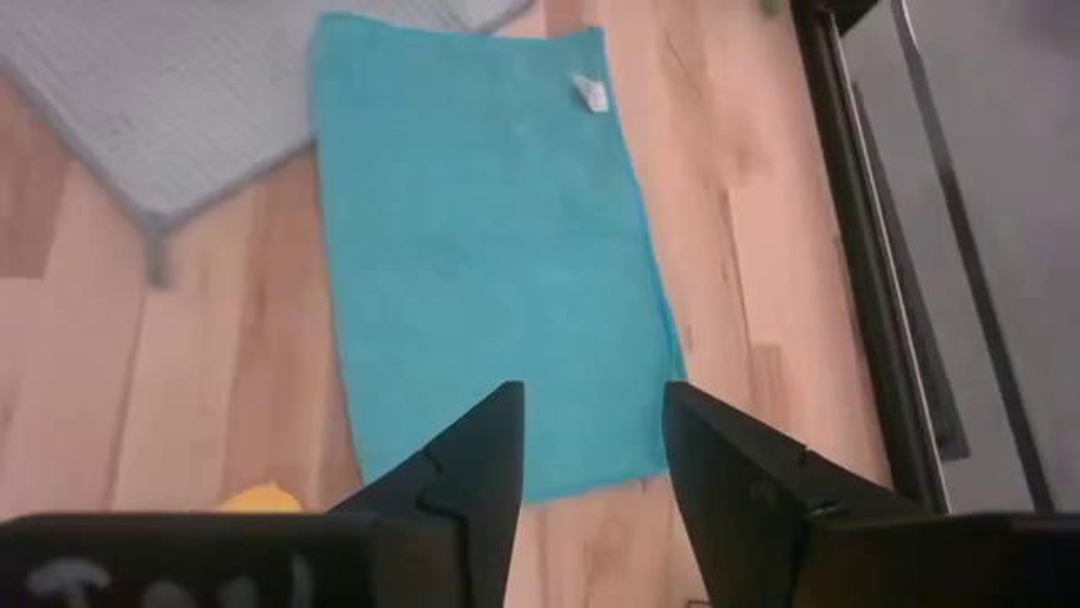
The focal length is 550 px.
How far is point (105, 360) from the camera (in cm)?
25.9
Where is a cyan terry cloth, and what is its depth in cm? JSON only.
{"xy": [496, 277], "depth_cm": 32.4}
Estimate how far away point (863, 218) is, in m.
0.400
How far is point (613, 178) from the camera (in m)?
0.368
